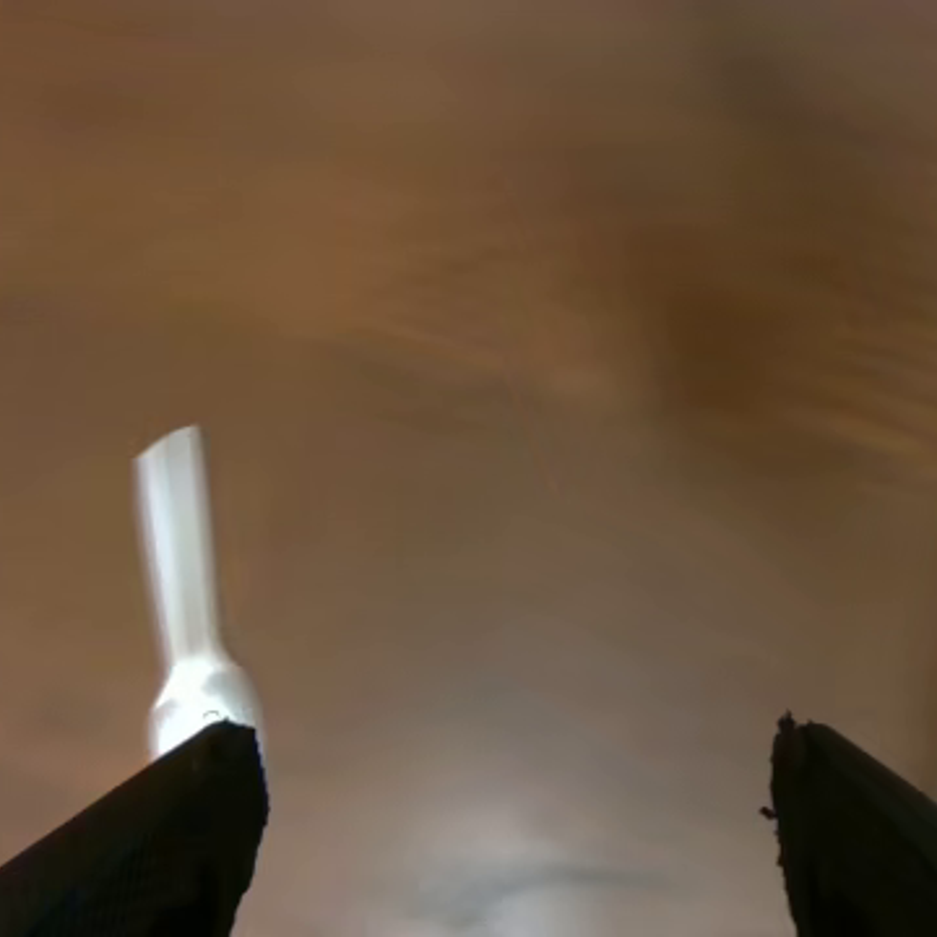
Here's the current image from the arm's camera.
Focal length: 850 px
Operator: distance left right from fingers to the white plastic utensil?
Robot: To line the gripper up with the white plastic utensil, it needs to move 13.5 cm left.
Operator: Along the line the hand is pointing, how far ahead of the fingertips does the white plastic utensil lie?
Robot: In the pointing direction, the distance still to close between the jaws and the white plastic utensil is 21.9 cm.
